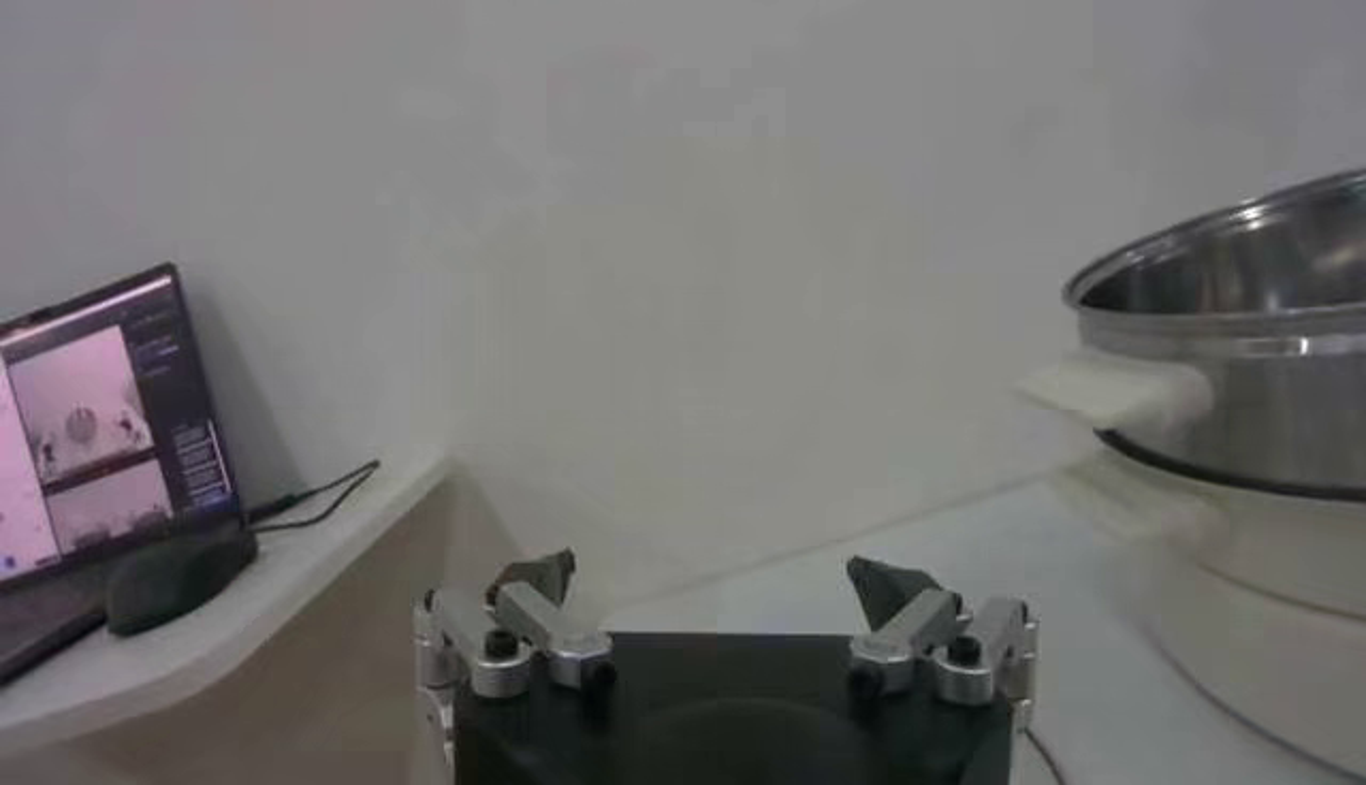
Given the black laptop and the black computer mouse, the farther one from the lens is the black laptop.
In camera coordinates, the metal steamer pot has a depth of 26.7 centimetres.
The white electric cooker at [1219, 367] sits 27.2 centimetres from the camera.
